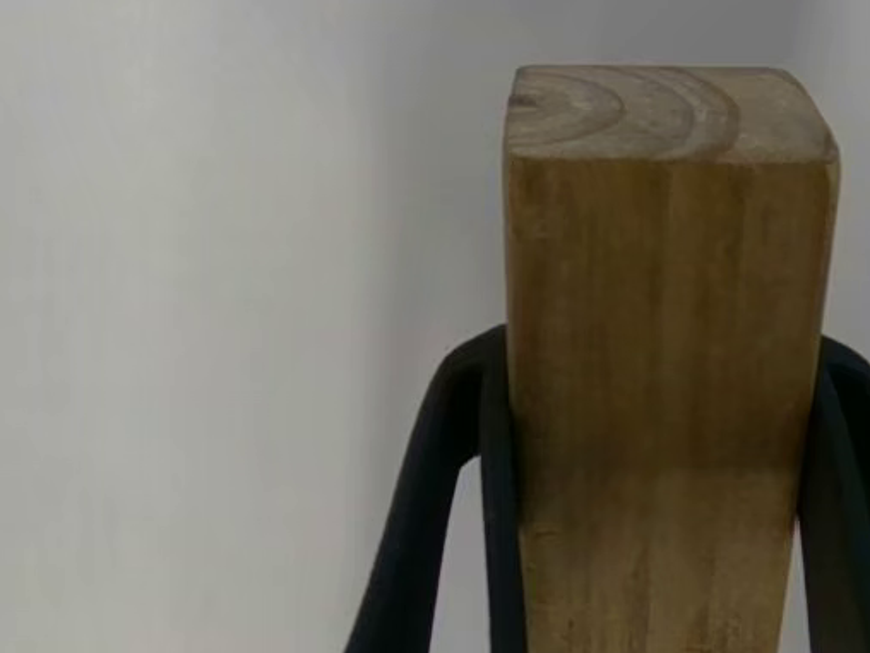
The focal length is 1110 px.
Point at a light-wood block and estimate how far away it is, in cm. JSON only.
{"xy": [667, 160], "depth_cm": 9.2}
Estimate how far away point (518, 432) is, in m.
0.105
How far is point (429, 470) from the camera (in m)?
0.100
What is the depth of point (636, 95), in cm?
10.7
